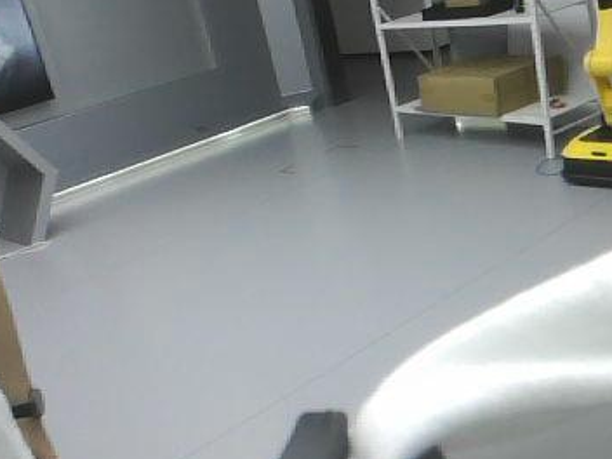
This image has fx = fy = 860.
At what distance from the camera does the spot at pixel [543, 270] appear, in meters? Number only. 3.410
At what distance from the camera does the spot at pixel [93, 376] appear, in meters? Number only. 3.351
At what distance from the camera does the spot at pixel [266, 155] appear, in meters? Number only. 5.575
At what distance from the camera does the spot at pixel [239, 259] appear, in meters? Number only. 4.121
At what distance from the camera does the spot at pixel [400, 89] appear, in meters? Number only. 5.500
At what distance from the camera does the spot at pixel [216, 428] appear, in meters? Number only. 2.827
